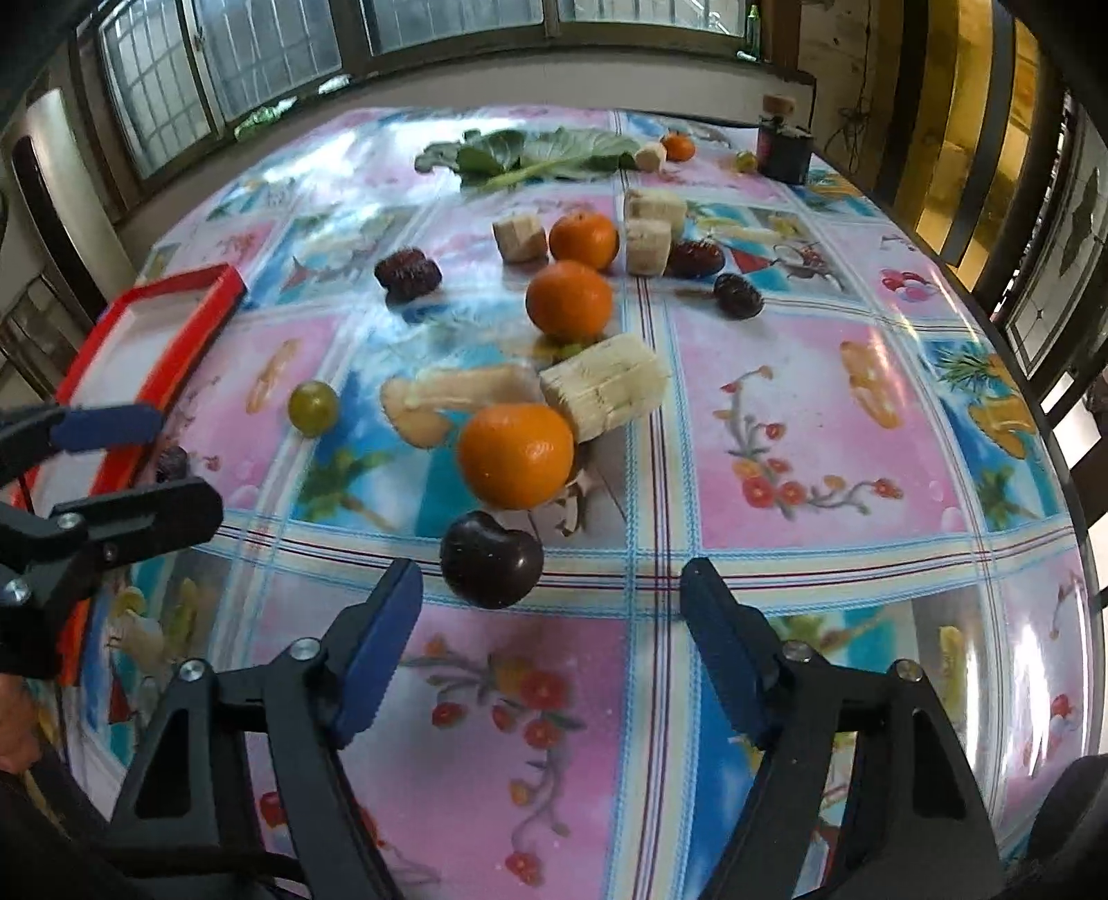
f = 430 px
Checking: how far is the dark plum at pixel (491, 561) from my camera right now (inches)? 4.1
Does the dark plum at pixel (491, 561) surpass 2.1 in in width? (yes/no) No
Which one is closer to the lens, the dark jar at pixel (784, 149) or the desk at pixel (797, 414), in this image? desk
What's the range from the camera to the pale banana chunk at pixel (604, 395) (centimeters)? 13.0
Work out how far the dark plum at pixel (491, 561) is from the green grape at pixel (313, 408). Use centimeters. 9.9
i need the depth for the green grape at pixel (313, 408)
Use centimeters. 14.8
